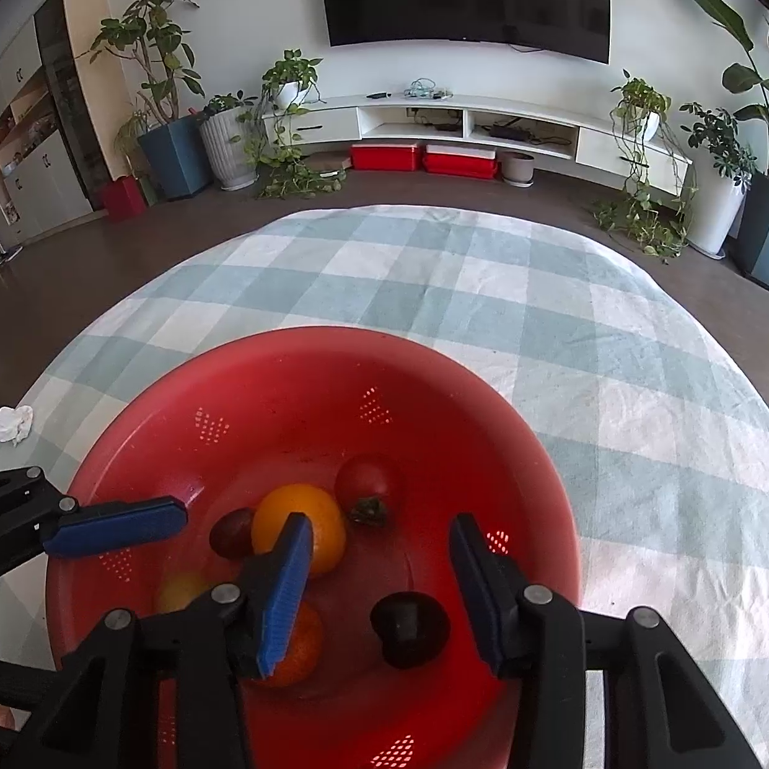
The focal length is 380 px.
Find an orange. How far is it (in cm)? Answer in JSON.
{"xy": [303, 652], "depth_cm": 11.8}
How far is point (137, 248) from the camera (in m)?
1.560
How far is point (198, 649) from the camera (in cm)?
6.0
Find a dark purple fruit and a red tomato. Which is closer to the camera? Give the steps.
Dark purple fruit: at (410, 624), depth ~ 12.2 cm
Red tomato: at (369, 481), depth ~ 15.1 cm
Comparison: 12.2 < 15.1
Closer to the camera: dark purple fruit
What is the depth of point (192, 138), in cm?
156.8
